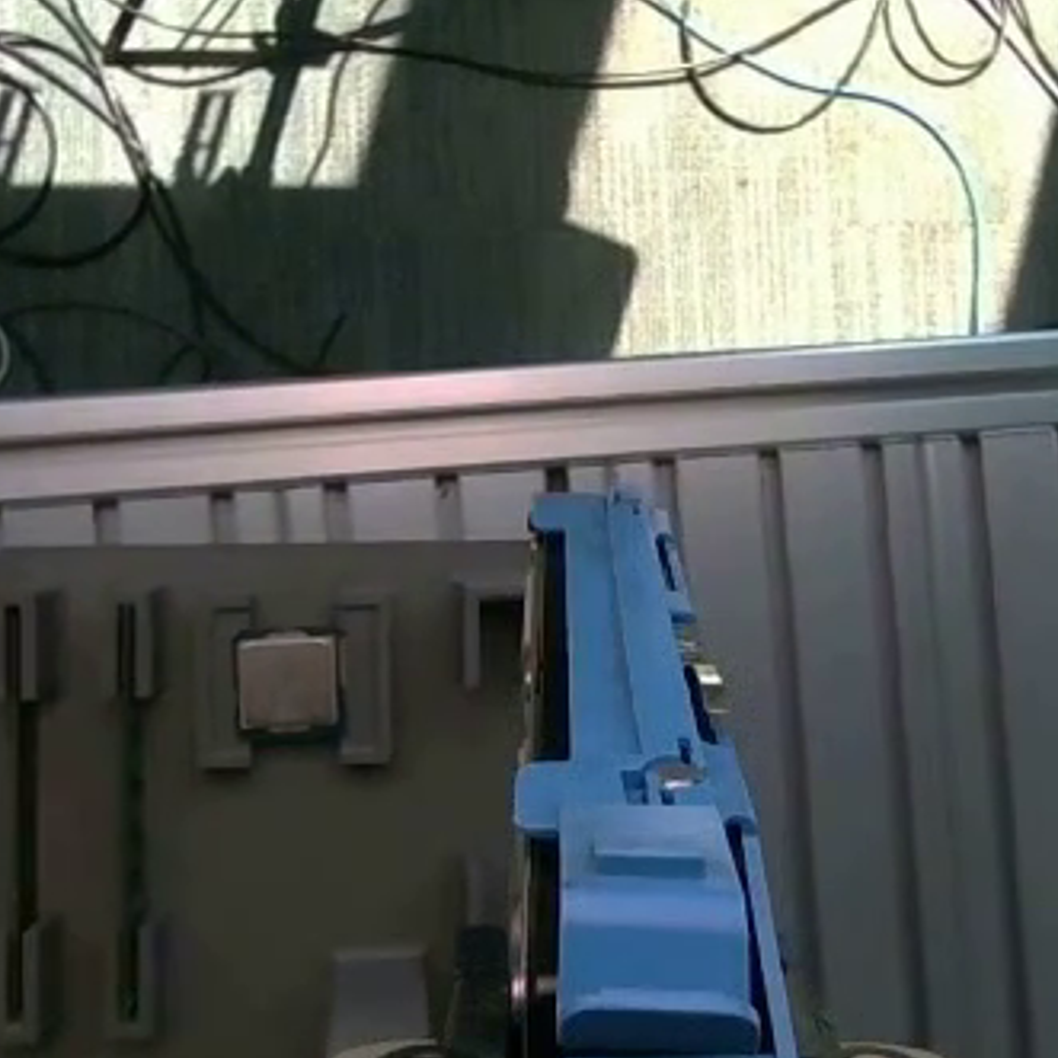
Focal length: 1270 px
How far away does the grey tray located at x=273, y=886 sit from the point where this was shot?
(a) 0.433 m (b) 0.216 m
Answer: a
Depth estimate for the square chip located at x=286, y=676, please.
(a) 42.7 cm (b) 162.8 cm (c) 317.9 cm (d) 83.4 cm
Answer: a
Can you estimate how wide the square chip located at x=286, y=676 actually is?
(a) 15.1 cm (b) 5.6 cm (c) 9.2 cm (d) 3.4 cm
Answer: d
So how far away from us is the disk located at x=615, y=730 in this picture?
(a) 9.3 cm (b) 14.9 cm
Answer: b
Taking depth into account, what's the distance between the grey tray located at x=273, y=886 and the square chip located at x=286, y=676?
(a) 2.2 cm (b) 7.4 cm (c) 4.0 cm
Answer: b
